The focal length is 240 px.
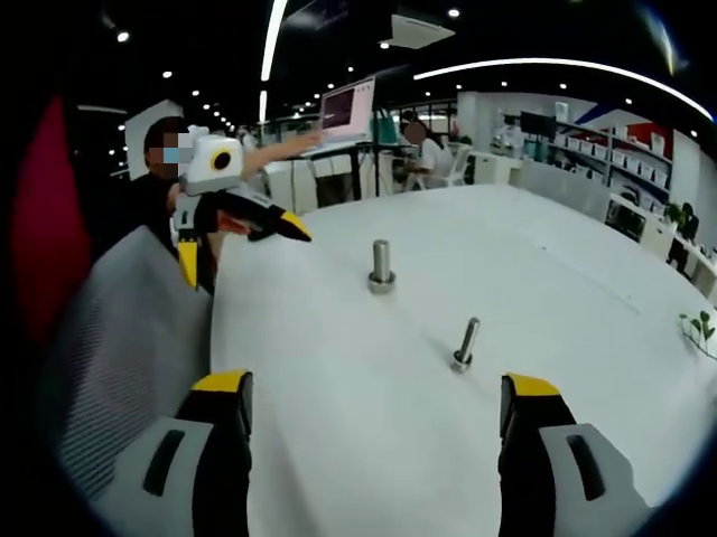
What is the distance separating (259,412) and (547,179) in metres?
1.289

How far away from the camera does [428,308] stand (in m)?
0.279

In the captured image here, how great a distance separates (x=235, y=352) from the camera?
9.01 inches

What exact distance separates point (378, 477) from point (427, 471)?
0.118 ft

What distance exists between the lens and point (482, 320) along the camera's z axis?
0.252 m

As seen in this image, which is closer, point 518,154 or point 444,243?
point 444,243

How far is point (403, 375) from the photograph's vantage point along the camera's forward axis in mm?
203

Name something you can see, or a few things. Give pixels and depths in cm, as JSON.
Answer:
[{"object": "wider collar", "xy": [381, 286], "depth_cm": 30.1}]

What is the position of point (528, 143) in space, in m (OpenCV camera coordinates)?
(2.684, -2.175, 2.830)

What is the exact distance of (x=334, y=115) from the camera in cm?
77.9

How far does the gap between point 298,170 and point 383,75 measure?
318.3 centimetres

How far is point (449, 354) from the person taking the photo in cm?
21.8

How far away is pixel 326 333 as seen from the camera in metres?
0.253

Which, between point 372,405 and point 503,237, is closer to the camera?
point 372,405

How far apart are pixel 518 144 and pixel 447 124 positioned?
1643mm

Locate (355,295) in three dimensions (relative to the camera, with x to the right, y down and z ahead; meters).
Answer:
(-0.014, 0.028, 0.308)

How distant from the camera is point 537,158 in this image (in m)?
2.806

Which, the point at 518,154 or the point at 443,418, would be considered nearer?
the point at 443,418
